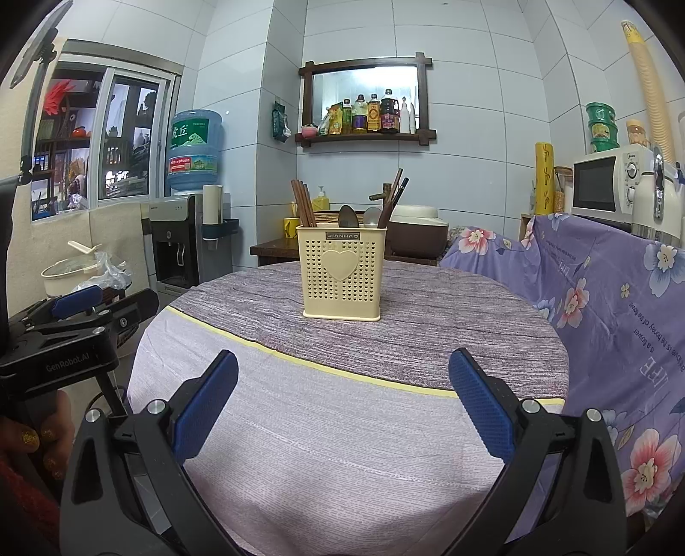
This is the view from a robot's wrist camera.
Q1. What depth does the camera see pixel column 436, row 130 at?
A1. Somewhere near 116.8cm.

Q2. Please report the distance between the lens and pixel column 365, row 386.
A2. Pixel column 365, row 386 sits about 27.6cm away.

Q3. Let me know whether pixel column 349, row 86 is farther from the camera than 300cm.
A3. no

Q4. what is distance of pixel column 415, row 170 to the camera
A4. The camera is 126.5cm from pixel column 415, row 170.

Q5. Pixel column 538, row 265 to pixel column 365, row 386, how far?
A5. My estimate is 93.0cm.

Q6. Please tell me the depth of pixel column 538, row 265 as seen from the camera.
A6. It's roughly 82.1cm from the lens.

